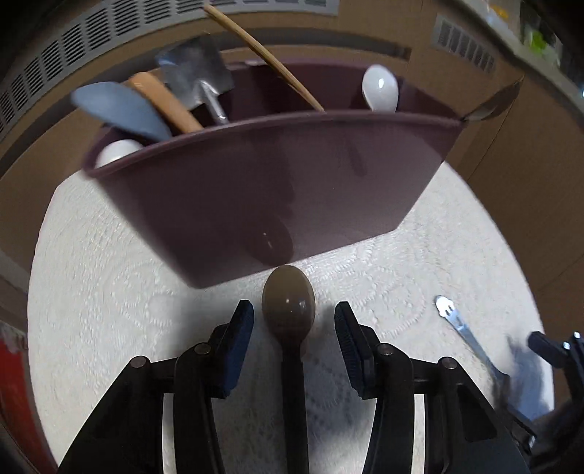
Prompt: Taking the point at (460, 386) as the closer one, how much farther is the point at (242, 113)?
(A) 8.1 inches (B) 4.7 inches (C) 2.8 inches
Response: C

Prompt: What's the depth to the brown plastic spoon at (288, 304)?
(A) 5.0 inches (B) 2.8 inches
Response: A

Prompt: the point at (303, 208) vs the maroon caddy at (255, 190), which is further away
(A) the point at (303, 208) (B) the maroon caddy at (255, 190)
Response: A

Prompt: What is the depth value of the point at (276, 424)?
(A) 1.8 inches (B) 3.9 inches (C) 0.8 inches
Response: B

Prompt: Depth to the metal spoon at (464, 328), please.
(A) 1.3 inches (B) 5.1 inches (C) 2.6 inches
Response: B

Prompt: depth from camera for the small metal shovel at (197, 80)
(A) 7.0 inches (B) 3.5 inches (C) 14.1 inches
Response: B

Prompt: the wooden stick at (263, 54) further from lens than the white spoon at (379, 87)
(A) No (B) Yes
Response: A

